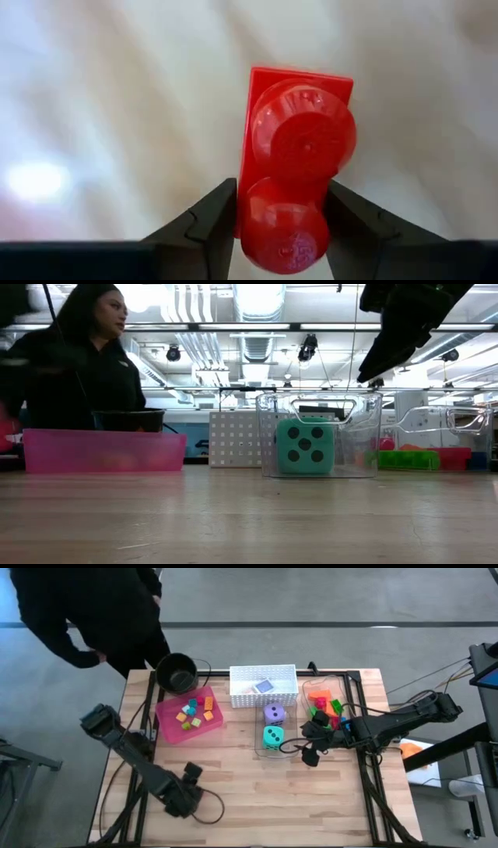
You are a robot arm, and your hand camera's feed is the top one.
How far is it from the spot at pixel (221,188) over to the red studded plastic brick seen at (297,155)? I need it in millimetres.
Just about 37 mm.
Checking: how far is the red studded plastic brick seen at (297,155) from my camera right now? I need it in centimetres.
Looks like 6.4 cm.
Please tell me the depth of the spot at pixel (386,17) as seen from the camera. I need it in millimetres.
I'd say 113 mm.
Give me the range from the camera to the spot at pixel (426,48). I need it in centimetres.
It's about 11.3 cm away.
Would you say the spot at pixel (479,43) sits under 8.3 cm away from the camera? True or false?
false
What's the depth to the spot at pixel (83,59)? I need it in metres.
The camera is 0.135 m from the spot at pixel (83,59).
